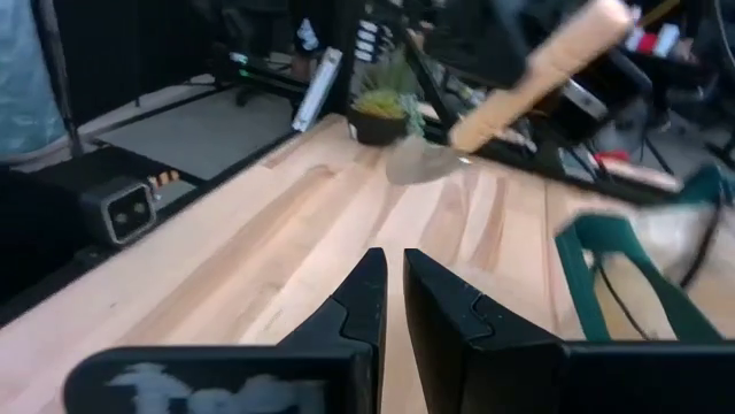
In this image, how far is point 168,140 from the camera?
7.107 feet

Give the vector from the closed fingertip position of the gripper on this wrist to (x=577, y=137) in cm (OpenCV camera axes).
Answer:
(13.1, -6.4, 14.1)

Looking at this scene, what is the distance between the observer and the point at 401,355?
0.932ft

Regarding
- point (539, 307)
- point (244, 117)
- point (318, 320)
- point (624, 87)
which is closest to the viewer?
point (318, 320)

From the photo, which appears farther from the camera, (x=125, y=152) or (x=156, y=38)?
(x=156, y=38)

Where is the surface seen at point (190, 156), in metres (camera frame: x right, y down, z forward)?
(-0.965, -0.261, 2.044)

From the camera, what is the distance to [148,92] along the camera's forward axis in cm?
268.9

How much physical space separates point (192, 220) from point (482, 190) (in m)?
0.369

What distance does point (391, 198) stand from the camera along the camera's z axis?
0.465m

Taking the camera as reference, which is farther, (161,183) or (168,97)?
(168,97)

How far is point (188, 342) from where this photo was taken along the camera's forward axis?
265 mm

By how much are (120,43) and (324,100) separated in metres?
2.453

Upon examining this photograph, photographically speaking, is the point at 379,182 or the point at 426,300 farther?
the point at 379,182

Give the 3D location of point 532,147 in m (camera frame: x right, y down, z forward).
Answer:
(0.266, -0.091, 0.598)

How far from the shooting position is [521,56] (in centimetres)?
16.4

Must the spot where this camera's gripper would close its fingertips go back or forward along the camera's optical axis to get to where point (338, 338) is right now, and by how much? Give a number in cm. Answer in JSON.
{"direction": "back", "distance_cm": 5.0}

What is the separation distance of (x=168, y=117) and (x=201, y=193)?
2.350 meters

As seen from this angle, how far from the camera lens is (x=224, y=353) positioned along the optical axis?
0.035 m

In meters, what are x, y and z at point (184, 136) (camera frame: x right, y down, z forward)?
(-1.091, -0.410, 2.235)

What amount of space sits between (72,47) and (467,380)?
2.759m

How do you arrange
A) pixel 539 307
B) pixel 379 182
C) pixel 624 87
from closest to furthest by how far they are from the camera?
pixel 624 87
pixel 539 307
pixel 379 182

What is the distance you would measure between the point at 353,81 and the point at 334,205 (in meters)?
0.282

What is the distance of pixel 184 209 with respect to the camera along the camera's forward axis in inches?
15.01

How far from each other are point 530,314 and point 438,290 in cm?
30.8

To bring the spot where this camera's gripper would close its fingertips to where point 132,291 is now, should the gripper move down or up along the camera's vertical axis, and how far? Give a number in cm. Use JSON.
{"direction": "down", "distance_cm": 4.9}

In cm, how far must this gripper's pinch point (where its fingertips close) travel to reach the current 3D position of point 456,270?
28.1

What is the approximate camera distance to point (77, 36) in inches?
81.80
